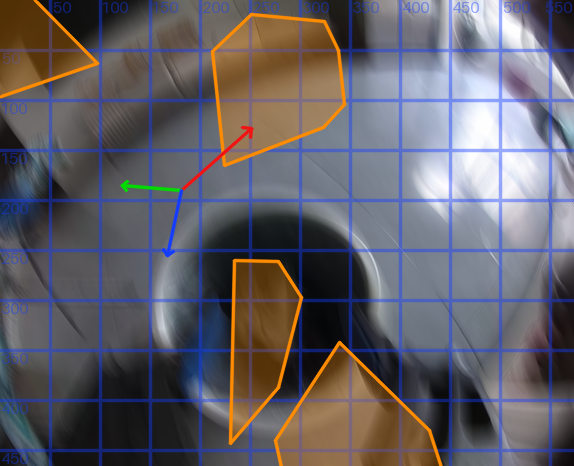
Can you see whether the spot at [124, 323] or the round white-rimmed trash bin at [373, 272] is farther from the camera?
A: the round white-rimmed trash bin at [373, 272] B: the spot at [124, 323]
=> B
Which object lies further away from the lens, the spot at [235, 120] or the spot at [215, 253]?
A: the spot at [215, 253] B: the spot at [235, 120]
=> B
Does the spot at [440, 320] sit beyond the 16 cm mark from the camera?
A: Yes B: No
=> A
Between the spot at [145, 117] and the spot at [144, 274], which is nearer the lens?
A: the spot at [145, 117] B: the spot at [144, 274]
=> B
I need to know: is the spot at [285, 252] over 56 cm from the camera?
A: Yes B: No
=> B
